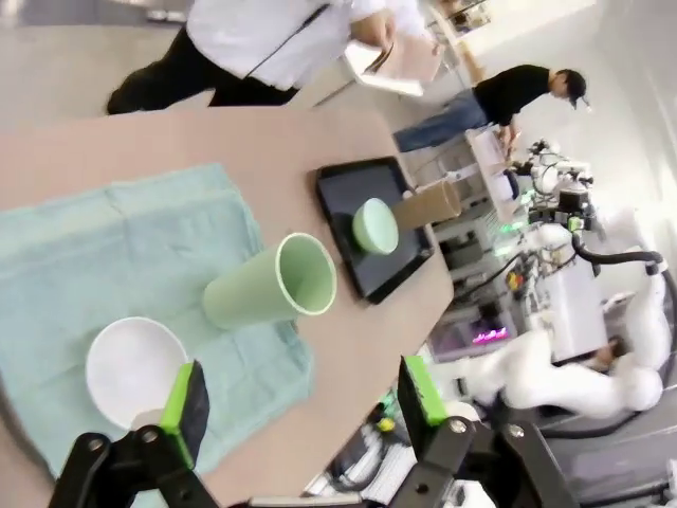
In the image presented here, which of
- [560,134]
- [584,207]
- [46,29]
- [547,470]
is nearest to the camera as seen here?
[547,470]

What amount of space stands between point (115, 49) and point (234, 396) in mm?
1656

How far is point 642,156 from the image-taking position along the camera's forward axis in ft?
11.89

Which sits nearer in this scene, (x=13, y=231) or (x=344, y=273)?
(x=13, y=231)

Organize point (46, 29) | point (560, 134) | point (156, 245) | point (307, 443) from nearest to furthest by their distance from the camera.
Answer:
point (156, 245) < point (307, 443) < point (46, 29) < point (560, 134)

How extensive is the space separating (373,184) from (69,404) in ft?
2.58

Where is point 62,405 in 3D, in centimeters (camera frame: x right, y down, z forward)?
(-26.8, 14.4, 30.1)

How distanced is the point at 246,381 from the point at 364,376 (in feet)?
0.92

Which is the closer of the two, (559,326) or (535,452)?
(535,452)

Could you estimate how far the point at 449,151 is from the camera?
4.31 metres

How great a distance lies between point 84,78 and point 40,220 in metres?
1.31

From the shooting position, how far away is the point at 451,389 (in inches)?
38.20

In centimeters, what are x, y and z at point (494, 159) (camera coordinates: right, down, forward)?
(108.9, -68.3, 233.0)

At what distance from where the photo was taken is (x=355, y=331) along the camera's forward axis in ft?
2.33

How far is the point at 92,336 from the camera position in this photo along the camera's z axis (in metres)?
0.35

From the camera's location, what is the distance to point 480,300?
8.326ft

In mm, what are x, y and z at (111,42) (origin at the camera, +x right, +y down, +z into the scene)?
(-983, -986, 1329)

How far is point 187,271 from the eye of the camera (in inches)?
18.39

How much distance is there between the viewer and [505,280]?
239.1 cm

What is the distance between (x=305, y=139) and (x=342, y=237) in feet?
0.72

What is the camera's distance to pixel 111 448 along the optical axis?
0.289 ft

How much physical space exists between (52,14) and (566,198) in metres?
1.99

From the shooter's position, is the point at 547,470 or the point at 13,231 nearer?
the point at 547,470
